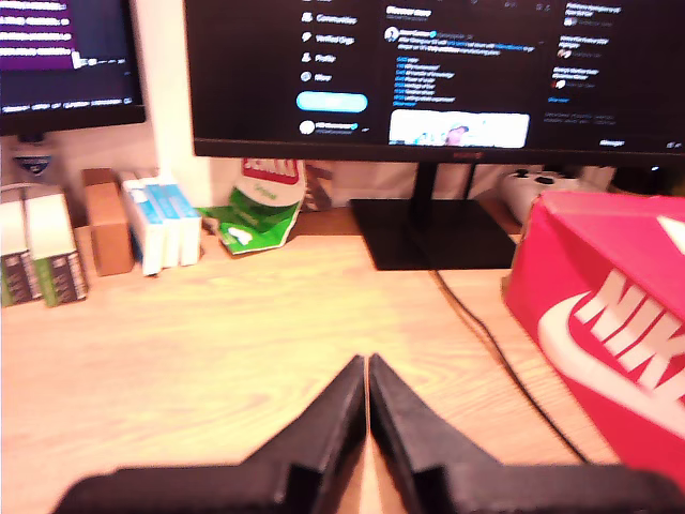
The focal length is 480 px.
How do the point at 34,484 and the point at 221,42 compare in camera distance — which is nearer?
the point at 34,484

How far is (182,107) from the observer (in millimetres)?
557

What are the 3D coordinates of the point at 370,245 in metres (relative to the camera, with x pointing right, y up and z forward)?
(0.019, 0.025, 0.564)

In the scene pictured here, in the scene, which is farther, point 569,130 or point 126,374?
point 569,130

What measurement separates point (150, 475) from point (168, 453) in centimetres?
28.1

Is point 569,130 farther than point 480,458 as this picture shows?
Yes

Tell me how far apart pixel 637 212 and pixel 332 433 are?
0.427m

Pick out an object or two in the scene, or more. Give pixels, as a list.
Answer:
- dark cable [508, 365]

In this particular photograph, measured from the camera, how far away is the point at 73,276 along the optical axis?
42.2 centimetres

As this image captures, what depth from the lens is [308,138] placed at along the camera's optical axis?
1.574 feet

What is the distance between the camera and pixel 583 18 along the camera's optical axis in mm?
474

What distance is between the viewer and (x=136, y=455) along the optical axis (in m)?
0.302

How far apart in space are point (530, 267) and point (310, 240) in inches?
9.98

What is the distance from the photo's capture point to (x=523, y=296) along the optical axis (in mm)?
456

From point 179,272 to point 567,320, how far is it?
14.38 inches

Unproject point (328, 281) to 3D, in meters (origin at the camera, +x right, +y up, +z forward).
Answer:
(-0.028, -0.015, 0.500)

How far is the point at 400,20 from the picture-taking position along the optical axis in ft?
1.461

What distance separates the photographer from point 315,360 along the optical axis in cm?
39.2
